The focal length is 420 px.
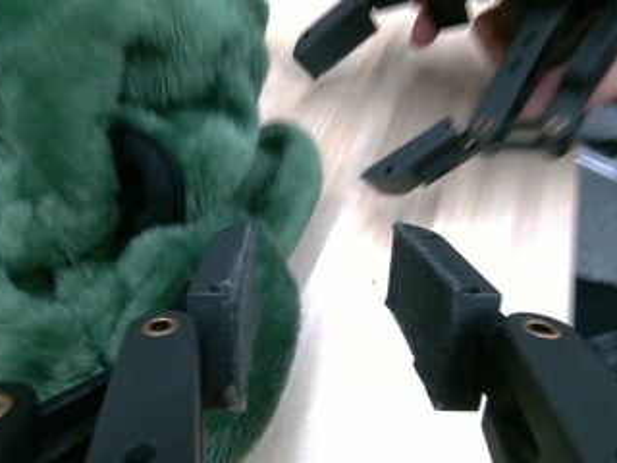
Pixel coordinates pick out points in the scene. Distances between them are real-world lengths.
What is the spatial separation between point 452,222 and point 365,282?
0.058 m

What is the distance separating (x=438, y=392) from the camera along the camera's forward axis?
7.8 cm

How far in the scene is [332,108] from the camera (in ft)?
0.724

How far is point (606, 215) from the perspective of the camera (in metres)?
1.288

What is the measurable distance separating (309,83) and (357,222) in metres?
0.085

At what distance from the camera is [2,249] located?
111 mm

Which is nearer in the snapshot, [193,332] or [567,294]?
[193,332]

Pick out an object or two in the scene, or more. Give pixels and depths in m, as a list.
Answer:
- cloth (53, 211): 0.116 m

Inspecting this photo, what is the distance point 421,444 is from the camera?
0.504 feet

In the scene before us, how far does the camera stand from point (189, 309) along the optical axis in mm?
72

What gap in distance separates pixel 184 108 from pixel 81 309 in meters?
0.067

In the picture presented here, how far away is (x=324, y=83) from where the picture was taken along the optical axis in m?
0.228

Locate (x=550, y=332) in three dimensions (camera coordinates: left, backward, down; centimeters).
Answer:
(-3.9, -6.9, 1.6)

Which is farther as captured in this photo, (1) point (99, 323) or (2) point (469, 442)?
(2) point (469, 442)

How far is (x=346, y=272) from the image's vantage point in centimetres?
17.9

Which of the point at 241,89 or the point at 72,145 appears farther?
the point at 241,89

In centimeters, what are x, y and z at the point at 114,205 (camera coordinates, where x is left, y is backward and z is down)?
(5.9, -12.5, -0.8)

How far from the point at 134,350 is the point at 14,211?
0.081 metres
